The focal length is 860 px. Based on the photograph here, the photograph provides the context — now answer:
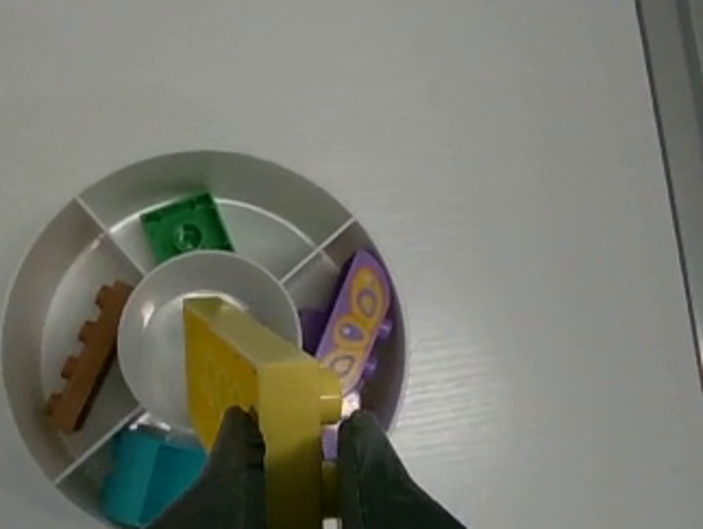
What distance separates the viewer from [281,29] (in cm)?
42.8

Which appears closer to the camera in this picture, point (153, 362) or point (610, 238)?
point (153, 362)

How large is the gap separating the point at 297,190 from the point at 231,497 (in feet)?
0.790

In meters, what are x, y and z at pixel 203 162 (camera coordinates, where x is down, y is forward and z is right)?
(-0.039, 0.326, -0.057)

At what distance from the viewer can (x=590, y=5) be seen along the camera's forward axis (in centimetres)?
46.3

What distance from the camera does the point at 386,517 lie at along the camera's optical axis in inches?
3.68

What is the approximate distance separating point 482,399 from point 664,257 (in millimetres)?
123

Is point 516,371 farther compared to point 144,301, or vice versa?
point 516,371

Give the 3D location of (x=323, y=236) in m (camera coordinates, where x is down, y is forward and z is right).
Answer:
(-0.011, 0.352, -0.012)

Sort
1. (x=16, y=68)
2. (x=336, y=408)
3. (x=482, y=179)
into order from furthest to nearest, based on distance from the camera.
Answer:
(x=482, y=179) > (x=16, y=68) > (x=336, y=408)

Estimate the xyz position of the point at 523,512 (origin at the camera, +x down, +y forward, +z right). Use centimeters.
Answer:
(12.0, 41.3, 8.3)

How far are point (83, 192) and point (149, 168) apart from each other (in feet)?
0.086

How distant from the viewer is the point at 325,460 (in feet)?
0.419

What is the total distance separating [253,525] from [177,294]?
0.685ft

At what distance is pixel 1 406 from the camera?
0.375m

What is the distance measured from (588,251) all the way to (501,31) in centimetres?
12.2

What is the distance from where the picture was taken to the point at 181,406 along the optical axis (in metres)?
0.287

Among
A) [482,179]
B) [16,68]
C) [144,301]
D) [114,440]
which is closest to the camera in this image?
[144,301]

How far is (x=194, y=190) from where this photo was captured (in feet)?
1.141

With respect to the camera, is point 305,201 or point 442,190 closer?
point 305,201

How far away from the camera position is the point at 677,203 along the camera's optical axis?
1.511 feet

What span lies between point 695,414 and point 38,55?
36.9 cm

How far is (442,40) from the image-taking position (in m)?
0.444
